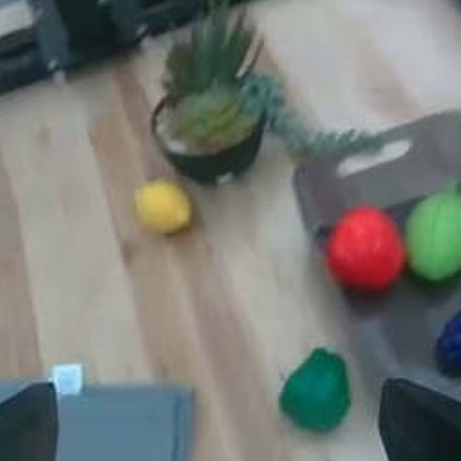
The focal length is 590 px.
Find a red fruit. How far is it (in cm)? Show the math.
Pixel: (366, 244)
Edges: (349, 287), (384, 215)
Size in the image = √((384 − 349)² + (287 − 215)²) = 80 px
Physical size ≈ 5.7 cm
Depth = focal length × physical size ÷ size in the image = 590 × 5.7 ÷ 80 = 42.0 cm
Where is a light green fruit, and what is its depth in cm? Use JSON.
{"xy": [442, 232], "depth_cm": 41.3}
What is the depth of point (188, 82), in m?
0.50
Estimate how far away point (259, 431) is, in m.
0.42
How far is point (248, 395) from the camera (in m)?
0.44
